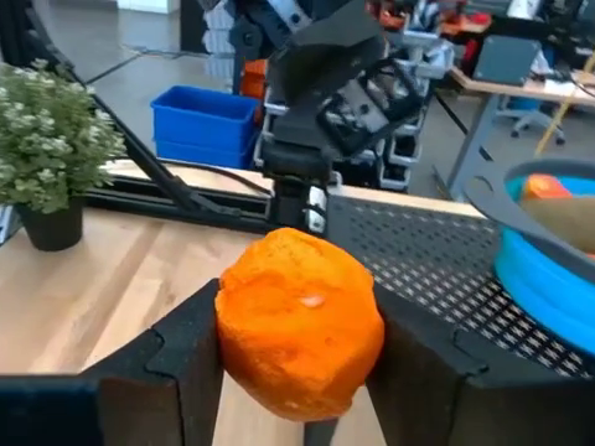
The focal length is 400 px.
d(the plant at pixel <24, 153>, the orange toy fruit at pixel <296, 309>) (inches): 16
